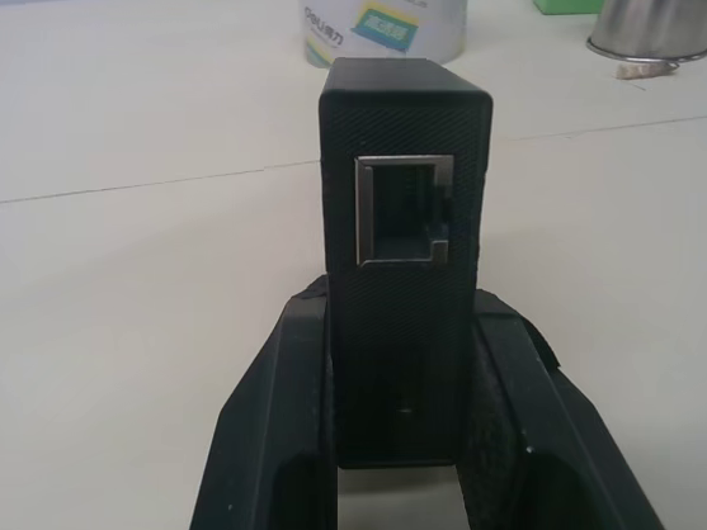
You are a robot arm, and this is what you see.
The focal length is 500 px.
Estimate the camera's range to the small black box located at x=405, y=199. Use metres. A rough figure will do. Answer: 0.07 metres
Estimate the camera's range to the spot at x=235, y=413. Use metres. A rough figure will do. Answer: 0.06 metres
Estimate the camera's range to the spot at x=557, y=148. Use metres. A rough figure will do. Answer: 0.21 metres
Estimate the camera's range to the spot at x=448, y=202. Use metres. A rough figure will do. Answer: 0.07 metres
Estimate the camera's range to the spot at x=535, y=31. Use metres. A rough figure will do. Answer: 0.33 metres
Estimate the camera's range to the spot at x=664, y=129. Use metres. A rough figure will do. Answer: 0.22 metres
